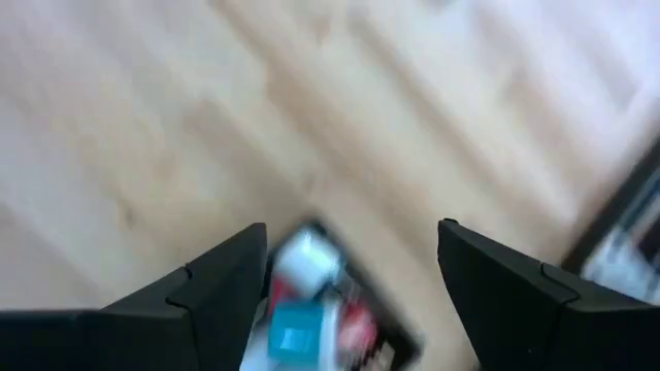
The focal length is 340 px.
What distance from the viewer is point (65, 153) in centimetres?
20.9

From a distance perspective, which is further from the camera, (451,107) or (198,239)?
(451,107)

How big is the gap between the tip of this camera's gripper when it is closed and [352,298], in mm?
101

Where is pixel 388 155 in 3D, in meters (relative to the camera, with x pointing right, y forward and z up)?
(0.046, 0.260, 0.022)

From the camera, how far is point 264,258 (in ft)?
0.335

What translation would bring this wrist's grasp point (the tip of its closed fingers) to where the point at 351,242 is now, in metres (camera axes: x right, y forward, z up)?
(0.006, 0.142, -0.025)

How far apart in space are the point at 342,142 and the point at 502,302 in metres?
0.189

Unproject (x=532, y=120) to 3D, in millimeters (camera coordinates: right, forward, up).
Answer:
(179, 293, 56)

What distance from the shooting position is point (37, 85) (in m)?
0.206

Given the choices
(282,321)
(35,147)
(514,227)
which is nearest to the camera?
(282,321)

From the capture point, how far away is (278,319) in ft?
0.599

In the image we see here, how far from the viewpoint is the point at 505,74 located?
0.287m

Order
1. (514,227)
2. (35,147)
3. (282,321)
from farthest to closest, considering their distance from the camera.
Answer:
(514,227) → (35,147) → (282,321)

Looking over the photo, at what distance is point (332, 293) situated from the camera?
190 mm

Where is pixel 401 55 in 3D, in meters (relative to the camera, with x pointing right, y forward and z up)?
(0.058, 0.265, 0.101)

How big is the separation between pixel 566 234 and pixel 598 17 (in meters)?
0.207

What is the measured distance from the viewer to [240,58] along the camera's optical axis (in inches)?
9.26

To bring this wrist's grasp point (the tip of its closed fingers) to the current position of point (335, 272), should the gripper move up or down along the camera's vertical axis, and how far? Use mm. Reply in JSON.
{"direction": "down", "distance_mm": 32}

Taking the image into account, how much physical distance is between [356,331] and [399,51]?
0.207 metres

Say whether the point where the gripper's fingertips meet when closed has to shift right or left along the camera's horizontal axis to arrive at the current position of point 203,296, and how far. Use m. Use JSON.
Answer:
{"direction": "left", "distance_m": 0.034}

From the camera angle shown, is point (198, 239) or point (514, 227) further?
point (514, 227)

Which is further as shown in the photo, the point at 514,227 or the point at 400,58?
the point at 514,227

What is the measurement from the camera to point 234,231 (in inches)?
9.12

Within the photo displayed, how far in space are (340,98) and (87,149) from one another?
172mm

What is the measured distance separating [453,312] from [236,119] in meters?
0.225

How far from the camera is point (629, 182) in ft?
1.034

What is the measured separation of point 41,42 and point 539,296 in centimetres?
28.2
